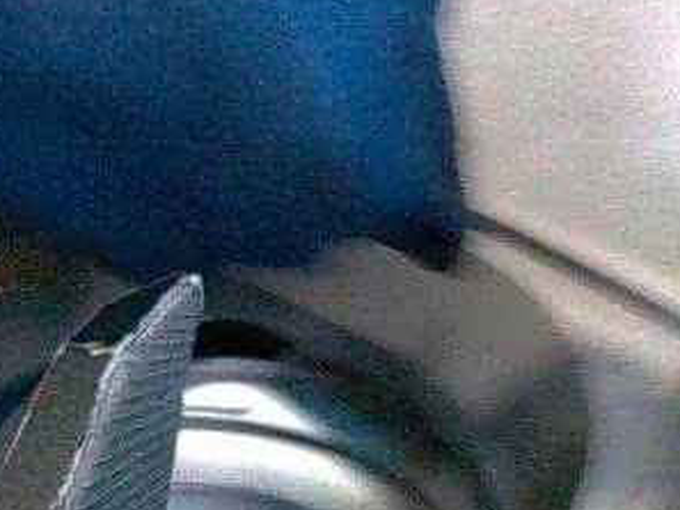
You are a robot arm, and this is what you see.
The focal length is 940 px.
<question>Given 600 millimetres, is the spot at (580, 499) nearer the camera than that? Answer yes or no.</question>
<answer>yes</answer>
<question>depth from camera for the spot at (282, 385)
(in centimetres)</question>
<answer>49.4 centimetres</answer>
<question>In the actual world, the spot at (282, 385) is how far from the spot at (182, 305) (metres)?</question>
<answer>0.395 metres</answer>
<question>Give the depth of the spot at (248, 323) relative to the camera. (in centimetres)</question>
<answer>49.3 centimetres</answer>
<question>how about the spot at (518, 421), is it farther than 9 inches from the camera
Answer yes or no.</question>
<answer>yes</answer>
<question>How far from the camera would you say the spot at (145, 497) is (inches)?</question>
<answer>3.7 inches</answer>
